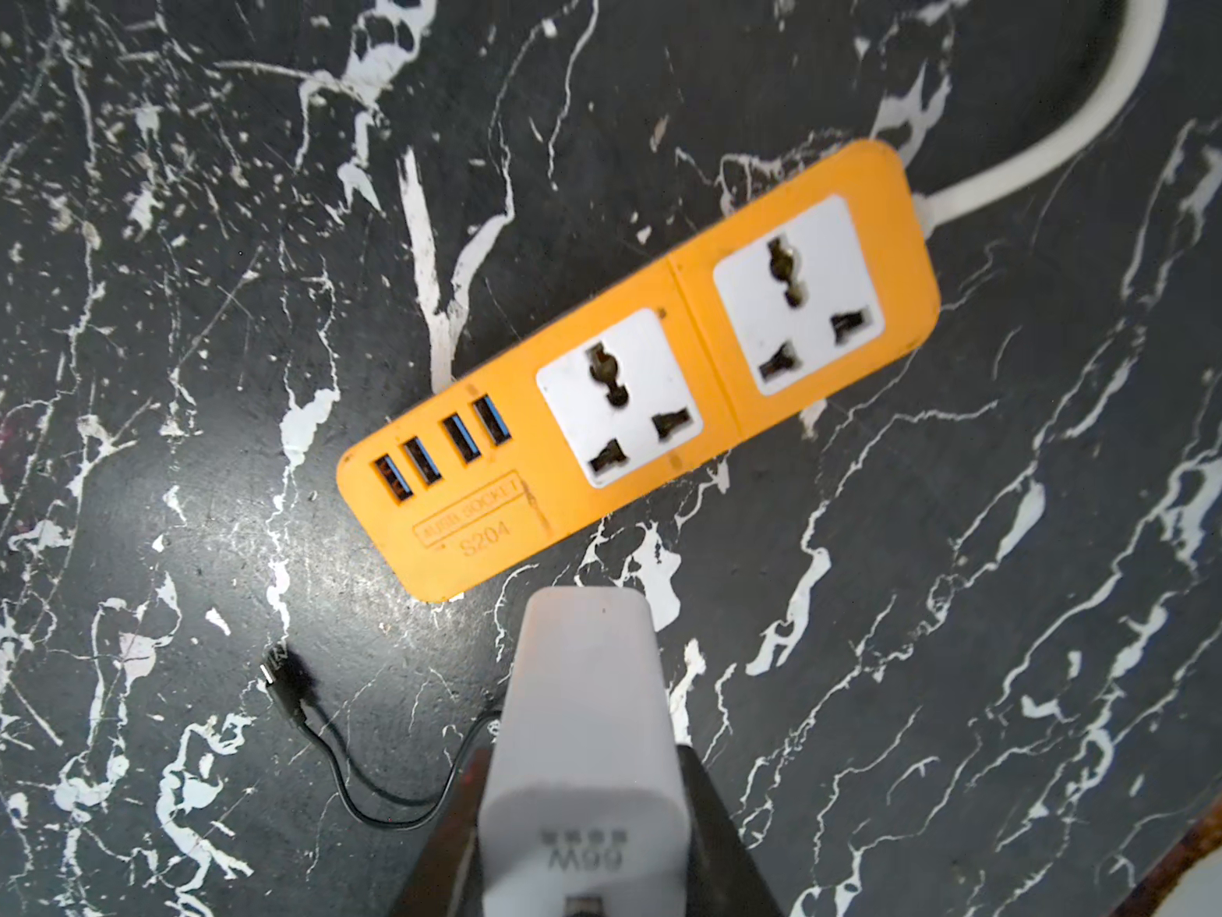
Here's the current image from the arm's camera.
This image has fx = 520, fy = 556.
<question>how long the orange power strip is (inches)? No need to be exact.</question>
<answer>6 inches</answer>
